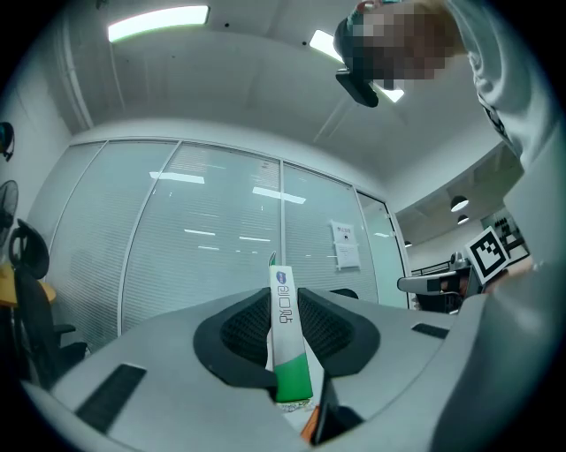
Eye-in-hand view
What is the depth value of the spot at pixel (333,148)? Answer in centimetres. 225.2 cm
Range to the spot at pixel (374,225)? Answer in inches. 74.3 in
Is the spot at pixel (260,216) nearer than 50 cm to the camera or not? no
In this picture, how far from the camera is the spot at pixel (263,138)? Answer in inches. 64.0 in
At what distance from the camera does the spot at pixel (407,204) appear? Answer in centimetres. 222.5 cm
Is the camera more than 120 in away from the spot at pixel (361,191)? no
